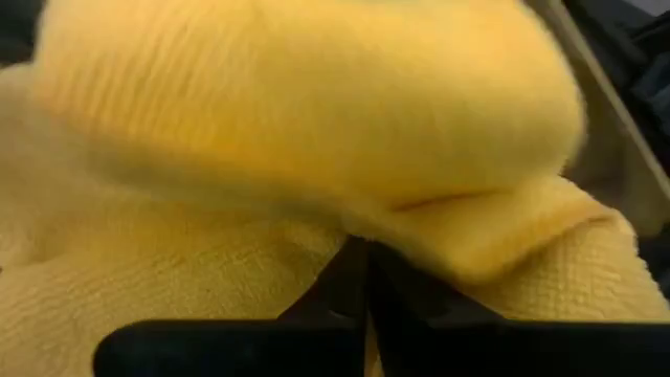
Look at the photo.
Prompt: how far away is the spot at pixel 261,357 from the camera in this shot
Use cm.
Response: Close to 3.6 cm.

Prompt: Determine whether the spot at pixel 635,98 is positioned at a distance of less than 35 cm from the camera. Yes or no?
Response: yes

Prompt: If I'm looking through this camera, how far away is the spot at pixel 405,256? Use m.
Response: 0.085 m, roughly.

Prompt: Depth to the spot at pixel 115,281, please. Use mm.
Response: Around 90 mm.

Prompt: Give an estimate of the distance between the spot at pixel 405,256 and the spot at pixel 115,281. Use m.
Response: Estimated: 0.077 m.

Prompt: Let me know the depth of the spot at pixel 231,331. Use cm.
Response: Roughly 3.5 cm.

